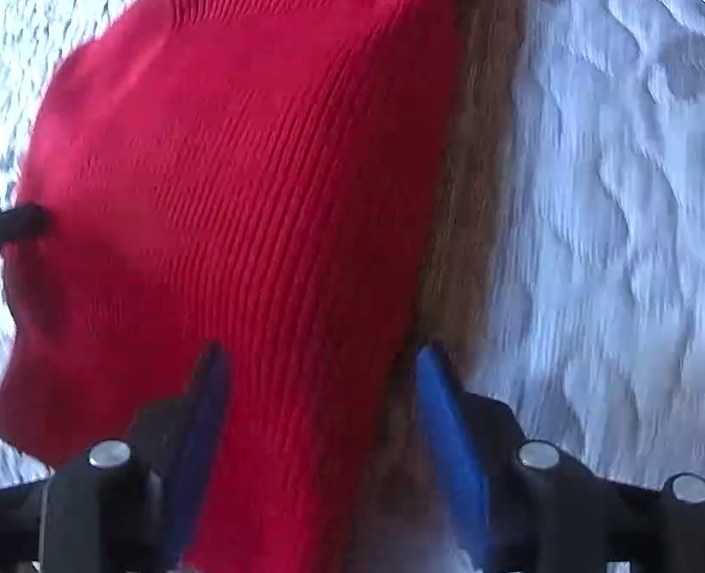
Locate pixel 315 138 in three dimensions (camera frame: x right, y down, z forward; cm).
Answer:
(-1.1, -4.7, 16.3)

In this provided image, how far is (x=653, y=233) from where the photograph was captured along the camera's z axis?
0.479ft

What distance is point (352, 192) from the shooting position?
0.16m

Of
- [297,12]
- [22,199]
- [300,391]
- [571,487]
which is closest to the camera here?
[571,487]

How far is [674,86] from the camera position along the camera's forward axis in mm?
145

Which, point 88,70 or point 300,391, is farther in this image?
point 88,70

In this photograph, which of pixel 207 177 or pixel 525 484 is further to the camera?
pixel 207 177

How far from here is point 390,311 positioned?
17.3 centimetres

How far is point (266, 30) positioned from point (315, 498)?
0.19 metres

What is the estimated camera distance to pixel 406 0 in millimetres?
172

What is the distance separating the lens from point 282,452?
0.16 meters

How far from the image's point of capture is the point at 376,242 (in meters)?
0.17

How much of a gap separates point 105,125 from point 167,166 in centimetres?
7.0

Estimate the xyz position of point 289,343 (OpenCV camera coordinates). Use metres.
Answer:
(-0.019, 0.018, 0.162)

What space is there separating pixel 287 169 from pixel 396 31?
6.3 centimetres

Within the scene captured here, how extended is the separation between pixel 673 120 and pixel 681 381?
8.3 centimetres

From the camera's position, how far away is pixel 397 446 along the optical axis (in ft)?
0.60
